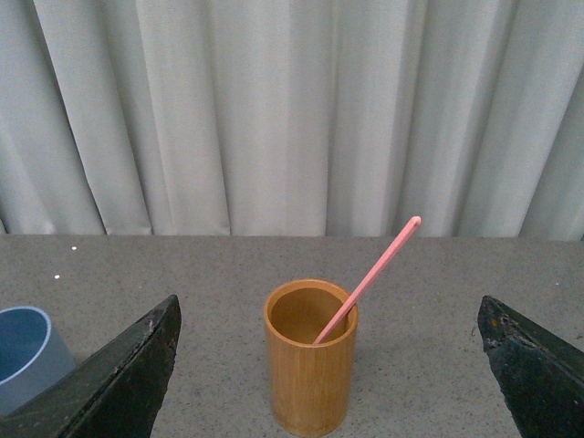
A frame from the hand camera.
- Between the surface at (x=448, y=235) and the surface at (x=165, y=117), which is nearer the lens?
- the surface at (x=165, y=117)
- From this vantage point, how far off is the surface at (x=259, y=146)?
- 575 millimetres
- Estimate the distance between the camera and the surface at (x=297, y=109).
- 526 millimetres
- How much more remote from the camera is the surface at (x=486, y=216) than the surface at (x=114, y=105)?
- 141 millimetres
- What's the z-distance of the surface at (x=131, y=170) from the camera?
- 586 millimetres
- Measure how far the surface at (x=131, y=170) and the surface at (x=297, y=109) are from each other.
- 286 millimetres
